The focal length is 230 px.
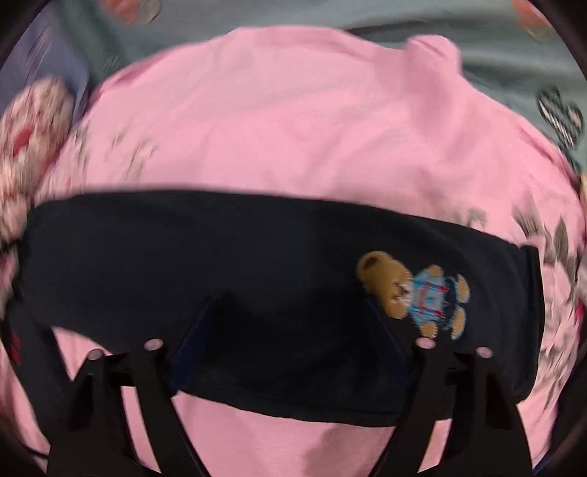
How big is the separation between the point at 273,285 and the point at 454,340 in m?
0.11

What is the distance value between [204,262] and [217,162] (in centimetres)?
7.3

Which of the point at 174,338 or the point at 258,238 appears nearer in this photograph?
the point at 174,338

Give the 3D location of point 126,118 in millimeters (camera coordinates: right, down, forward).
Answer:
(-185, -136, 178)

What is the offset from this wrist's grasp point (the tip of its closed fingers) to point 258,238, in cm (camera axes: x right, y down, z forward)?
(-1.9, -3.7, 0.1)

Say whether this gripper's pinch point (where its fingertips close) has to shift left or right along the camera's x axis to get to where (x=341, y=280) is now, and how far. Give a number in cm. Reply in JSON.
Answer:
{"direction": "right", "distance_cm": 2.6}

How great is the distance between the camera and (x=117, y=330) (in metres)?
0.11

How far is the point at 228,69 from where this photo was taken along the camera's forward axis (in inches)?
6.96

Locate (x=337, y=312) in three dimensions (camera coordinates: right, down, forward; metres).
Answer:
(0.025, 0.039, 0.113)

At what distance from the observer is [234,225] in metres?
0.13

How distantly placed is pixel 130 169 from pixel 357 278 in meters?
0.20

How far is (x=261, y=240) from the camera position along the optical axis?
0.13m

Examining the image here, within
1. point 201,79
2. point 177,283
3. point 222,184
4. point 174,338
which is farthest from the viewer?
point 201,79

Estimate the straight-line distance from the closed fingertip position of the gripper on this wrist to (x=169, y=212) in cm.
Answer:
10.0

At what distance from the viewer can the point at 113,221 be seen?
14.1 centimetres

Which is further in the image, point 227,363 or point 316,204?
point 316,204

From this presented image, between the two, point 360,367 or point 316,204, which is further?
point 316,204

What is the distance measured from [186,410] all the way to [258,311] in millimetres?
77

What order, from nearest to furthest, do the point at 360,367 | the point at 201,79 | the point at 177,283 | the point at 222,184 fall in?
the point at 360,367 → the point at 177,283 → the point at 222,184 → the point at 201,79

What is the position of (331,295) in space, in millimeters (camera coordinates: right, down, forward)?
(22, 30, 117)

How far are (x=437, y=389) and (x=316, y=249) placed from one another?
0.10 m

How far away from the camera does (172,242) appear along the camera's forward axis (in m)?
0.13

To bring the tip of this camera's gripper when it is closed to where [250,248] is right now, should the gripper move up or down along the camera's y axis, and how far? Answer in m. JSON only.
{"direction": "up", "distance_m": 0.031}

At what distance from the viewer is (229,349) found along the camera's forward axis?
0.352 feet

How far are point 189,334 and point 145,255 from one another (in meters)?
0.08

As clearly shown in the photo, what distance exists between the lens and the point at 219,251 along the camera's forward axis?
129 millimetres

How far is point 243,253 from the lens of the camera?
0.420ft
